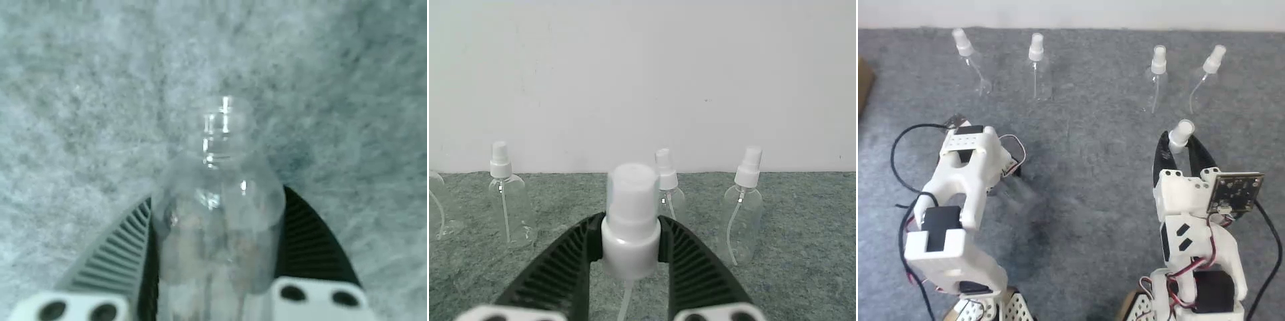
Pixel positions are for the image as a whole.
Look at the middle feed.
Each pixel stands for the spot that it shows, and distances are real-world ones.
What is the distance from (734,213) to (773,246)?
8.9 centimetres

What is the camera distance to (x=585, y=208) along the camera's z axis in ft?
1.369

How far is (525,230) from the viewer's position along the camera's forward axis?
1.152 feet

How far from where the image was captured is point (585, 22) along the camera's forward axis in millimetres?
387

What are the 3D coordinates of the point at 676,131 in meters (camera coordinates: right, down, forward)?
(0.056, -0.040, 0.458)

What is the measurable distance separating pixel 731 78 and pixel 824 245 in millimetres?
233

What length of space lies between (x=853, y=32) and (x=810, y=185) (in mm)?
200

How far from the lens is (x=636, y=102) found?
440mm

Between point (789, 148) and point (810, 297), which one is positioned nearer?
point (810, 297)

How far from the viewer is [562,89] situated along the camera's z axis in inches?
17.27

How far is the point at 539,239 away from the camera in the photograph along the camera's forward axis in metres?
0.376

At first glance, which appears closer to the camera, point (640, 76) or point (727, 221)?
point (727, 221)

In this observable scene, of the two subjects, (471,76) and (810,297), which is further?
(471,76)

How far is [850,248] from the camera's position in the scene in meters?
0.324

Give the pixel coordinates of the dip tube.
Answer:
[625,297]

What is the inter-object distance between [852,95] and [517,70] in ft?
1.515

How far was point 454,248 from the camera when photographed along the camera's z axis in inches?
14.36

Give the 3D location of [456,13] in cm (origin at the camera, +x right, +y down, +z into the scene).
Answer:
(-24.1, -19.1, 39.6)
